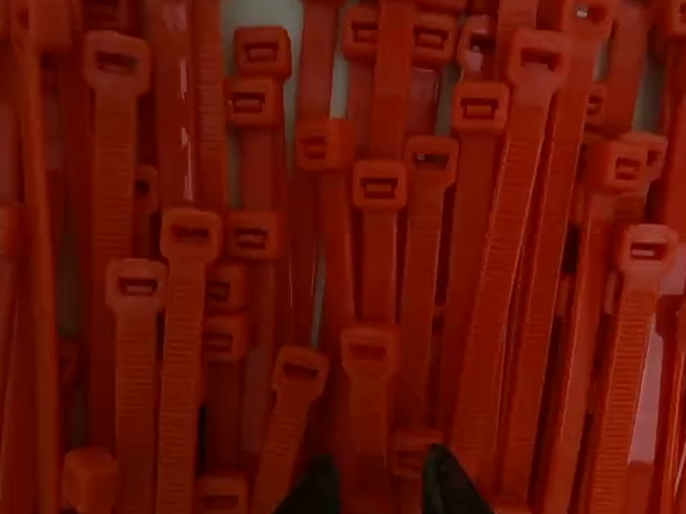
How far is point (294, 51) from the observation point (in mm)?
101

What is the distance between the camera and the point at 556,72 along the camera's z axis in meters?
0.09

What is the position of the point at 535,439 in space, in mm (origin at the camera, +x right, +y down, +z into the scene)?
(37, 35, 103)

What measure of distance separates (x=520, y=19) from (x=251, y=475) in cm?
9.4

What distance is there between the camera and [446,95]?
10.1 cm

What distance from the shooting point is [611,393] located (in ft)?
0.33

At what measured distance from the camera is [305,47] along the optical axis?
3.88 inches

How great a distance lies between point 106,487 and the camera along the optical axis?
98 millimetres

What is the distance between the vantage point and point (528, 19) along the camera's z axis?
0.308ft

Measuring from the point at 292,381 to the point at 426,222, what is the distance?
3.7cm

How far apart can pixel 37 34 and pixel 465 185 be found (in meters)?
0.07

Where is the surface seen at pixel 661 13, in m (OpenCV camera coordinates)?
(0.058, -0.044, 0.097)

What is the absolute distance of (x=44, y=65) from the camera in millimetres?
94

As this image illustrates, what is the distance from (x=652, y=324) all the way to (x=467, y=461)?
1.72 inches

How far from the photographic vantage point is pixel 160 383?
9.9 centimetres

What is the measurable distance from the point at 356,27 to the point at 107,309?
0.07 m

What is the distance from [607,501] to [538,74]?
82mm

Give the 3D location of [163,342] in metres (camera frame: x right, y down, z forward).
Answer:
(-0.032, 0.015, 0.099)
